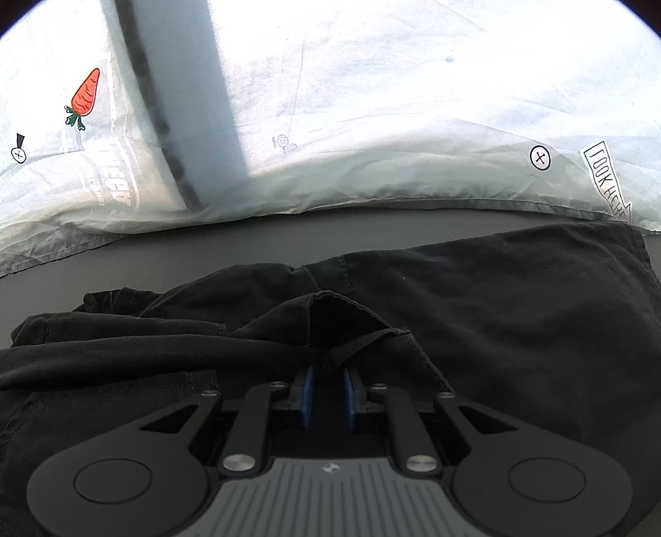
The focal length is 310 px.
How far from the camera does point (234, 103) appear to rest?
210mm

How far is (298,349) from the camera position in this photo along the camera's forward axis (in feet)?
0.474

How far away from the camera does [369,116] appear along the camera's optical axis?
231 millimetres

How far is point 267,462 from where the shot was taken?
6.1 cm

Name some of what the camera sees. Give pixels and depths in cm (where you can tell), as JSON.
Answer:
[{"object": "white sheet", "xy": [372, 103], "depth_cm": 22.1}, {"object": "black garment", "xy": [475, 314]}, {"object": "dark grey table", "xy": [248, 244], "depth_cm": 24.7}]

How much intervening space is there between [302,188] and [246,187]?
0.054 meters

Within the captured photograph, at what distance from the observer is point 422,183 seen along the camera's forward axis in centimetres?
26.7

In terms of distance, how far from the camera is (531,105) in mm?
217

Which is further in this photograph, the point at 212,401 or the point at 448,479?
the point at 212,401

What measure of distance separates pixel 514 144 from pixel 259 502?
0.353 m

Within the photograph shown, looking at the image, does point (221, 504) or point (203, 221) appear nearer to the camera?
point (221, 504)

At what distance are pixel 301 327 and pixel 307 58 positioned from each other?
20.0 cm

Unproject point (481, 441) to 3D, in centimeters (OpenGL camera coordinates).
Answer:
(3.6, -3.5, -6.2)

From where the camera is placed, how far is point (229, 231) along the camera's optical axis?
260 millimetres

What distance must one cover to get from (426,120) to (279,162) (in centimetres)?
14.1

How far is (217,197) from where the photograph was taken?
27.5 centimetres

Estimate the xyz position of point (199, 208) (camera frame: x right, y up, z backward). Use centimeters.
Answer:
(-13.1, 8.8, -27.9)

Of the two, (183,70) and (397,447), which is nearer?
(397,447)
